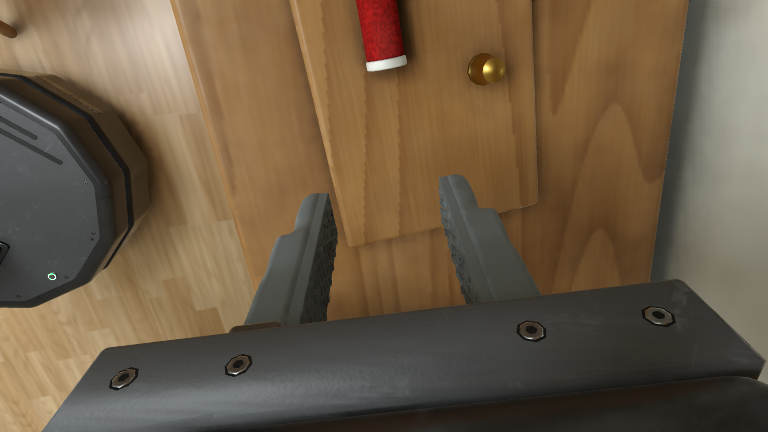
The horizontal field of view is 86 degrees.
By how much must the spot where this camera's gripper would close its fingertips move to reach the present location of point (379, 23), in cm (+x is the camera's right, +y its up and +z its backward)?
(-0.3, 9.6, -5.0)

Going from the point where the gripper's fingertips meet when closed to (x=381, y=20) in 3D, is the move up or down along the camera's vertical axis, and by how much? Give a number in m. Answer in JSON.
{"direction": "up", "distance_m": 0.098}

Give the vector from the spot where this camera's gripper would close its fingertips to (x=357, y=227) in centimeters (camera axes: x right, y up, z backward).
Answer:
(-1.9, -1.2, -11.3)

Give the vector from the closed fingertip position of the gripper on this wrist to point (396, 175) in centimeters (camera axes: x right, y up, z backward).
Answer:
(0.7, 2.3, -10.4)

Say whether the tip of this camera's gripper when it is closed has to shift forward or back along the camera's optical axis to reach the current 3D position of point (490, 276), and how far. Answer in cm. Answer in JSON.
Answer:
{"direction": "back", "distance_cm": 6.3}

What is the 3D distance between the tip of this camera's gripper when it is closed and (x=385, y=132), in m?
0.105

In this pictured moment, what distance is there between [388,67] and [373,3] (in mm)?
32

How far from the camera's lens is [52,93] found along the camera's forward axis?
2.898 ft

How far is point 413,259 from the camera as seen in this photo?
30.7 cm

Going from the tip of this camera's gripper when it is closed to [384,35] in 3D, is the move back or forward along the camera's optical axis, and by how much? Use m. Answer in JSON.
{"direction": "forward", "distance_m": 0.052}

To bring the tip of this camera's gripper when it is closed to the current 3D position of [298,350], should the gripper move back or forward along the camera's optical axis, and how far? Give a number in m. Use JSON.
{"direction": "back", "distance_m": 0.091}

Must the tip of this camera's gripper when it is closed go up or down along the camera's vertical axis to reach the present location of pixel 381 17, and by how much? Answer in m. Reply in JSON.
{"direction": "up", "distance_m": 0.099}

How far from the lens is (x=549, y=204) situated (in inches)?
12.19

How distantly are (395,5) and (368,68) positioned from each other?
0.034 m

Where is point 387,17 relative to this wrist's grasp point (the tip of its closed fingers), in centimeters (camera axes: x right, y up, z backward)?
(0.1, 9.9, -5.0)

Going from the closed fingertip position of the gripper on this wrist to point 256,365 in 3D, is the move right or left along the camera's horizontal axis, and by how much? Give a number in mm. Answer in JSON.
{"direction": "left", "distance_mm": 23}

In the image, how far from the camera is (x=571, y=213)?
316 mm

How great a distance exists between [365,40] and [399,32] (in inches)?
0.74

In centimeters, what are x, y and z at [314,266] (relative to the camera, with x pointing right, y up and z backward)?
(-2.0, -1.5, -12.0)

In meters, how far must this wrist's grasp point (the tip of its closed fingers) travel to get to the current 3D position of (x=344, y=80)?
0.111
